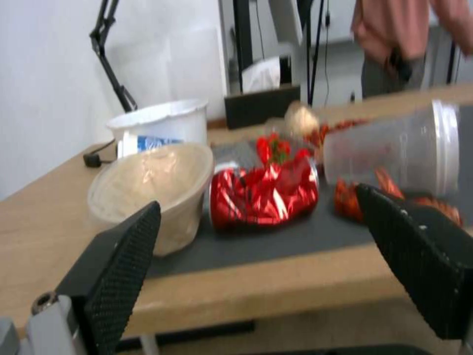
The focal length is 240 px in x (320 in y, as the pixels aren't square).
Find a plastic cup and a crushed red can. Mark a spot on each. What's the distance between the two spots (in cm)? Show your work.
Plastic cup: pixel (414, 146), depth: about 27.9 cm
Crushed red can: pixel (266, 196), depth: about 29.6 cm
Offset in the image plane: about 17.6 cm
Depth offset = 29.6 - 27.9 = 1.7 cm
Distance = sqrt(offset in the image plane^2 + depth offset^2) = sqrt(17.6^2 + 1.7^2) = 17.7 cm
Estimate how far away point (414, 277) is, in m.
0.082
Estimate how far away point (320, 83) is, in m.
2.882
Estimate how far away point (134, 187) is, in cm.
35.2
